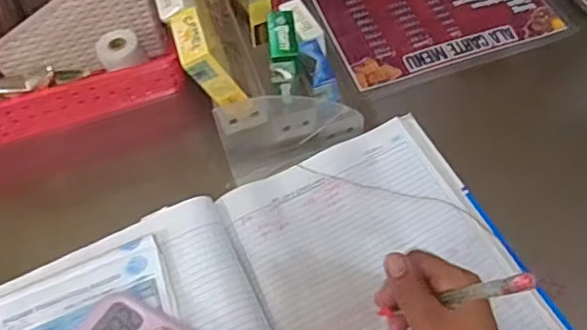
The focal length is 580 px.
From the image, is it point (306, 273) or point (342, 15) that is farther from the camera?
point (342, 15)

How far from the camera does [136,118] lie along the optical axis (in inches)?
26.09

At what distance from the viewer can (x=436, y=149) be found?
57.6cm

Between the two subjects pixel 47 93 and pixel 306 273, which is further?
pixel 47 93

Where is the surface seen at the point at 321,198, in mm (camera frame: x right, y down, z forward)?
(29, 30, 551)

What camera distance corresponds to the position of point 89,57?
64.7 cm

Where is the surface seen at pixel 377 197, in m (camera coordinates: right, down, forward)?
(0.081, 0.030, 0.546)

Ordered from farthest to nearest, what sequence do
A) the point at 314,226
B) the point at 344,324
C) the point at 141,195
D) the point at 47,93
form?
the point at 141,195, the point at 47,93, the point at 314,226, the point at 344,324

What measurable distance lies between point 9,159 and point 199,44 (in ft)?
0.914

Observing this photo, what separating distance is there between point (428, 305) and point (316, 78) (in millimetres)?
225

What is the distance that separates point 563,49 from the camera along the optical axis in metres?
0.628

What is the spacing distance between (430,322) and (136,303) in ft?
0.710

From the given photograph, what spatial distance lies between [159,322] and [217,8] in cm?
28.7

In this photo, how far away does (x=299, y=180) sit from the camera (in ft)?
1.844

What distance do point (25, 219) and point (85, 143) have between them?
0.299 feet

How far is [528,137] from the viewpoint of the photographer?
24.25 inches

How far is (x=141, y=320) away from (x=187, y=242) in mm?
78

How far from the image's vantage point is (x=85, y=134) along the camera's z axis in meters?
0.653

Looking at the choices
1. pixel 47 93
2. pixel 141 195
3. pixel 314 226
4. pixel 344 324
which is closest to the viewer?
pixel 344 324

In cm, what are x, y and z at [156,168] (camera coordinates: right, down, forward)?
(-14.4, 0.1, 66.5)

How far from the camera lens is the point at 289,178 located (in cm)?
56.3

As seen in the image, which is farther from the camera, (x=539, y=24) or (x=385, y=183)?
(x=539, y=24)

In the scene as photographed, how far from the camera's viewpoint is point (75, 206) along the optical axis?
639 mm
